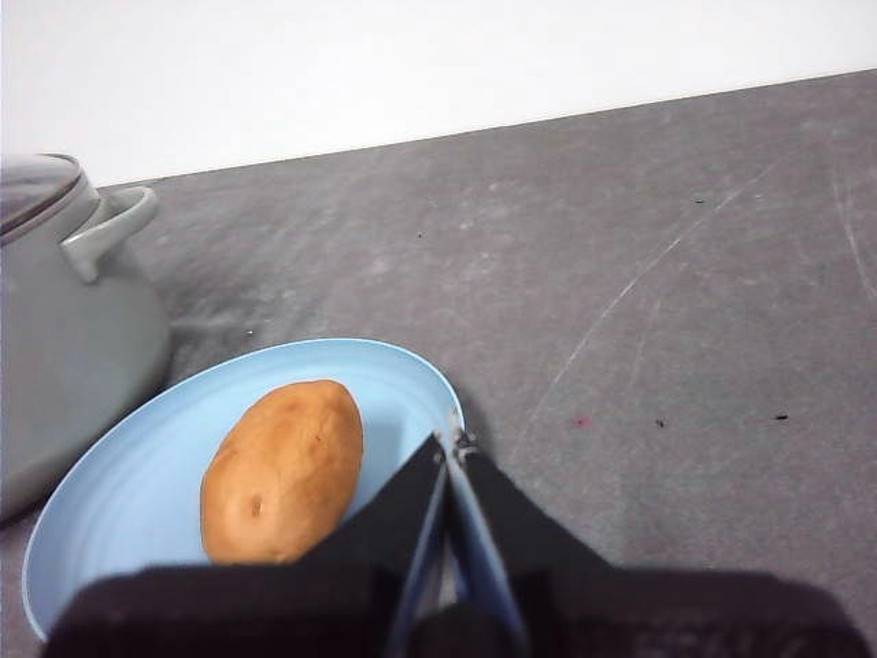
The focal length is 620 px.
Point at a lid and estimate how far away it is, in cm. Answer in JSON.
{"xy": [59, 174], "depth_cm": 36.5}
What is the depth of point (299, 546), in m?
0.24
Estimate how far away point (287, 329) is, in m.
0.44
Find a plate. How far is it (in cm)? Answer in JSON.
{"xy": [124, 514], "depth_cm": 30.5}
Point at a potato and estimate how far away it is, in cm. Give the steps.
Position in the image: (278, 483)
Opposite edges: (206, 471), (358, 471)
Span in pixels = 358 − 206 = 152 px
Actual span ≈ 6.2 cm
Distance from the camera = focal length × actual span / span in pixels = 620 × 6.2 / 152 = 25.3 cm
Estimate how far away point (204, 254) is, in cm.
59.0
